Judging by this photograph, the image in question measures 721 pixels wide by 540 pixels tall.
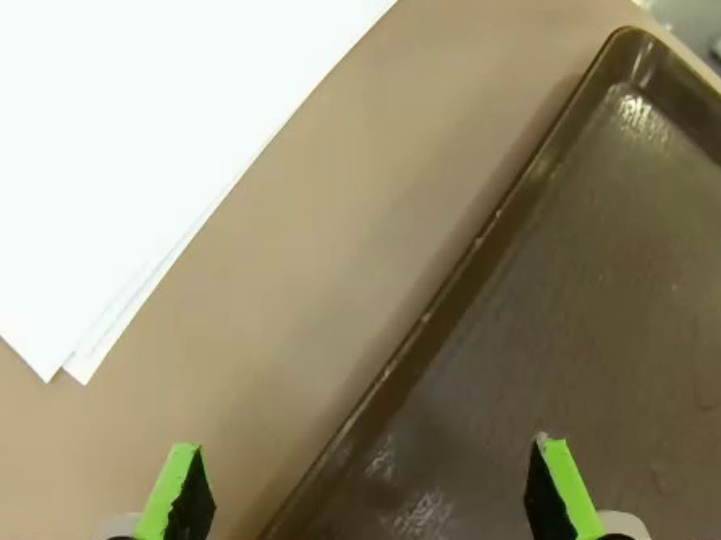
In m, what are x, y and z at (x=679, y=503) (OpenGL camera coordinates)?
(0.163, -0.119, -0.250)

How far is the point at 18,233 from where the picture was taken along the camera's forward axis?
0.784 feet

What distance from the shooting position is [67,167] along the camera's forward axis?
24.8 centimetres

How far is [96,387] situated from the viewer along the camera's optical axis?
0.232 meters

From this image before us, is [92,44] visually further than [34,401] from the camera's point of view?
Yes

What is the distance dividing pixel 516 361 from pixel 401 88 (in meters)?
0.142

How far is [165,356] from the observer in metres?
0.239

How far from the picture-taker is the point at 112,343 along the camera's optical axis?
0.776 ft

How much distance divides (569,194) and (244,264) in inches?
6.22

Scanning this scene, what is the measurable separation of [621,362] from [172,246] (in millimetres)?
216

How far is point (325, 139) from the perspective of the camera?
26.7 cm

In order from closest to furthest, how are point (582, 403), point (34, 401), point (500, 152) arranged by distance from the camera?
point (34, 401)
point (582, 403)
point (500, 152)

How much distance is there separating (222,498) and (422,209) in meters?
0.157

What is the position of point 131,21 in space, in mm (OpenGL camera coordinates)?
(-118, 128, -266)

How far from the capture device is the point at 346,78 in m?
0.275

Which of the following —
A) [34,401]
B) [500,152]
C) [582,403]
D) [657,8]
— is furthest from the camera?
[657,8]

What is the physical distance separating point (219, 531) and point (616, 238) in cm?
23.1

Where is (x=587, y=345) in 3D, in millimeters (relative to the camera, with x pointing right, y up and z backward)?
(107, -35, -259)

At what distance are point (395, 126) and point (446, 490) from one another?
0.168 metres

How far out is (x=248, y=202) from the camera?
25.7 centimetres

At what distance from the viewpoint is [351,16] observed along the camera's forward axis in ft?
0.928

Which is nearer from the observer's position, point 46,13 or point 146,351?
point 146,351
